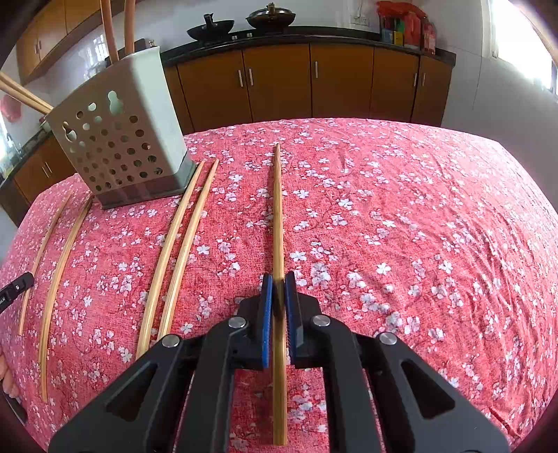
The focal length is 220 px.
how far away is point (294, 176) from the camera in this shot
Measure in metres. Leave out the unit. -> 0.201
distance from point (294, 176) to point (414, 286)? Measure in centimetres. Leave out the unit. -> 14.2
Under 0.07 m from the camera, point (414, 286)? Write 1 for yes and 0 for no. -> 0
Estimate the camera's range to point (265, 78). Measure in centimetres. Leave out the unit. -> 102.3
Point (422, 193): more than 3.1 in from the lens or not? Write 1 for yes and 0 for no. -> 1
